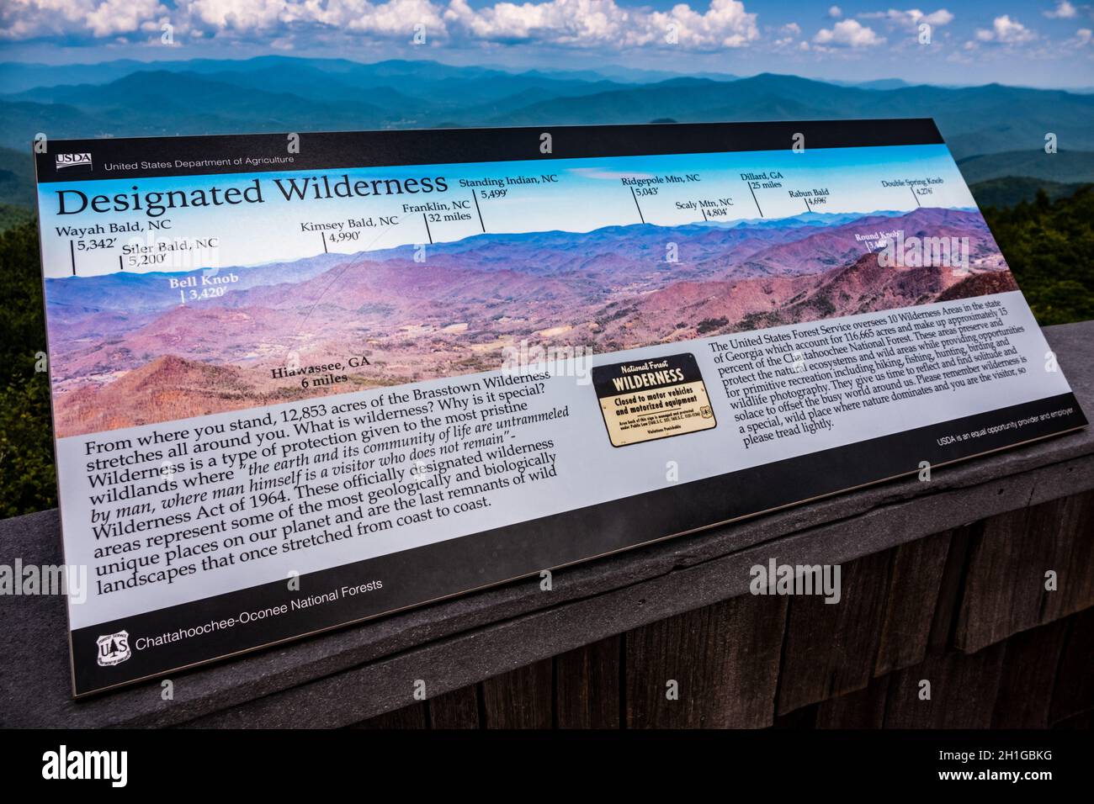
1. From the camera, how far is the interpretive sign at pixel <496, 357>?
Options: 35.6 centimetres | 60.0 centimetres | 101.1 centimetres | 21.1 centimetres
101.1 centimetres
